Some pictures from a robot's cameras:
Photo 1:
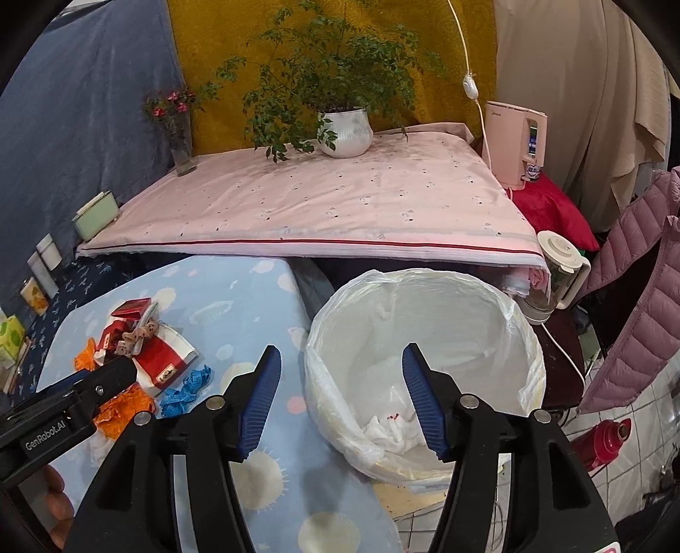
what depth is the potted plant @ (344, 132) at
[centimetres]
60.7

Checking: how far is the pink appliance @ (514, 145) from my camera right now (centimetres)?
50.8

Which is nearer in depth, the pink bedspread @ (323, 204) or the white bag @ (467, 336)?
white bag

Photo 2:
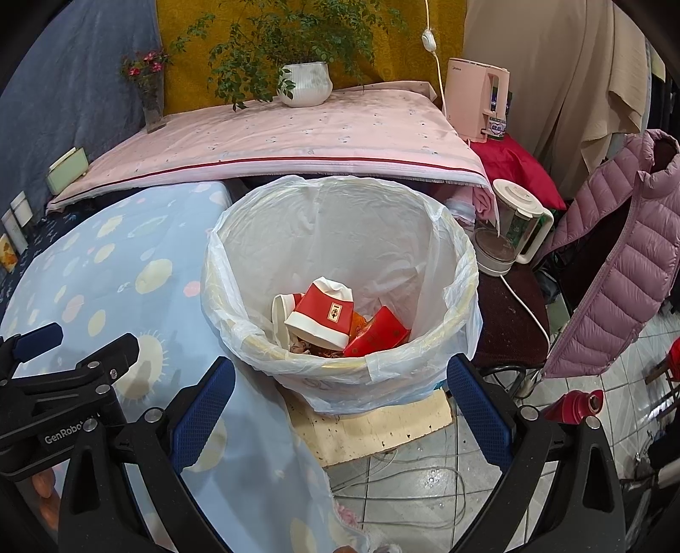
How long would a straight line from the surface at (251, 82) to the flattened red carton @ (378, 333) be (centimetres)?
69.7

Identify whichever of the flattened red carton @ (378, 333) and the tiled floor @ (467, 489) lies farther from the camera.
tiled floor

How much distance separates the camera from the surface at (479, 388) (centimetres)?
7.7

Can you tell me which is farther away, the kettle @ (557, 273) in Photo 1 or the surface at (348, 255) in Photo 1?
kettle @ (557, 273) in Photo 1

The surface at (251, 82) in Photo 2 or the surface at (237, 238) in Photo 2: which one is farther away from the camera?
surface at (251, 82) in Photo 2

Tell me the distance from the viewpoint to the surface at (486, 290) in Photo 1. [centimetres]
28.5

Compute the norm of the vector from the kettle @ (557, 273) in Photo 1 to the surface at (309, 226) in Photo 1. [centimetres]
54.7

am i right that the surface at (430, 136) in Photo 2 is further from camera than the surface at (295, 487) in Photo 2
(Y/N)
Y

